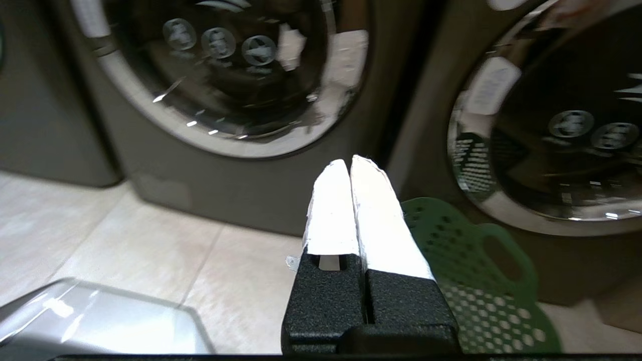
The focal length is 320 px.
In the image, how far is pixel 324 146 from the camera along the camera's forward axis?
0.736m

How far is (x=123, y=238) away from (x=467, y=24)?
98.2 centimetres

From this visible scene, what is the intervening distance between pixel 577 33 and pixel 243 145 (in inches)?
24.83

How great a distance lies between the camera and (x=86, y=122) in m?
0.853

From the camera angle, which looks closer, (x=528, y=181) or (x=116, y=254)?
(x=528, y=181)

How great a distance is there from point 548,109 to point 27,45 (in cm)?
104.1

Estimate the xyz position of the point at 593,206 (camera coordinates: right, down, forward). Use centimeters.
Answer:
(58.2, 5.8, 66.9)

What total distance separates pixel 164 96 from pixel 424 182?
59.6 cm

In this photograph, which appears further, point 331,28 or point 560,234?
point 560,234

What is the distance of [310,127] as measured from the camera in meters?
0.692

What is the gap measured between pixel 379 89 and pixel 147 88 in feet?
1.590

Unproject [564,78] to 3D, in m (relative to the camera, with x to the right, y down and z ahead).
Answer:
(0.395, -0.160, 0.509)

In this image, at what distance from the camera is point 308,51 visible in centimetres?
58.6

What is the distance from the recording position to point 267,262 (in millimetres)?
930

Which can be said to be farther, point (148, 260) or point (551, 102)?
point (148, 260)

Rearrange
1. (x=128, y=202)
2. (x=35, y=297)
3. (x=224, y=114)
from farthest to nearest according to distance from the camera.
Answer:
(x=128, y=202), (x=224, y=114), (x=35, y=297)

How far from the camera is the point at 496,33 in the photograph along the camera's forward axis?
0.488 metres

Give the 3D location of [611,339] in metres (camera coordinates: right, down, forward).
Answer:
(0.856, 0.468, 0.918)

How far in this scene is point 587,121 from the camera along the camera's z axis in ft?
1.795

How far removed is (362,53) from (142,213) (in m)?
0.811

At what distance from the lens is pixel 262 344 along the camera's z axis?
2.546 ft

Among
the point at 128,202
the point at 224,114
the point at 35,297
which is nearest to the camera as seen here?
the point at 35,297

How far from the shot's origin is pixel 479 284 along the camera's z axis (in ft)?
2.307
